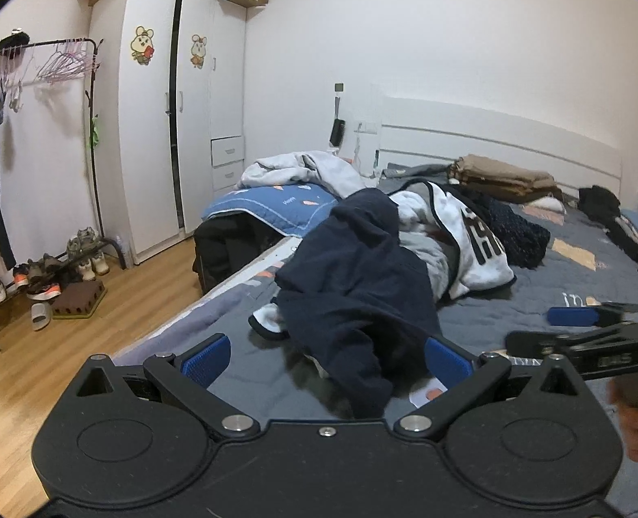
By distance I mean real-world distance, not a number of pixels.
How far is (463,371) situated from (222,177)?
2.232 metres

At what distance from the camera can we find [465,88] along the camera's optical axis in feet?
4.866

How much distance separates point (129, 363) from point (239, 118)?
213.5 cm

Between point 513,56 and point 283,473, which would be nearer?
point 283,473

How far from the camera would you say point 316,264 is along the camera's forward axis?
42.6 cm

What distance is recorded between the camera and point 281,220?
907 millimetres

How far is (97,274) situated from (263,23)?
6.751ft

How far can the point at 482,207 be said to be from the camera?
77.1 cm

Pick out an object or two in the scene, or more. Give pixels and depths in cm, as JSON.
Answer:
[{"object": "crumpled navy garment", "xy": [356, 287], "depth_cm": 40.9}, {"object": "grey quilted bed", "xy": [502, 316], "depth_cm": 47.1}]

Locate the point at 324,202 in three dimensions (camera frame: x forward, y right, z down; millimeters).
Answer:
(1034, 18, -193)

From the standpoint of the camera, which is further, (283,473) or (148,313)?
(148,313)

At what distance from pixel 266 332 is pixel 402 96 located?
5.847ft

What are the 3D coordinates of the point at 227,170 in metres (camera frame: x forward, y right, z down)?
(2.127, -0.680, -0.657)

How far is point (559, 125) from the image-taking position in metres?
1.293

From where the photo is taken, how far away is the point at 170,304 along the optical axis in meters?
1.270

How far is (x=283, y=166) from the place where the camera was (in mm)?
1121

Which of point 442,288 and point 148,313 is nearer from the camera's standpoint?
point 442,288

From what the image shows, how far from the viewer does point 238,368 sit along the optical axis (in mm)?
370
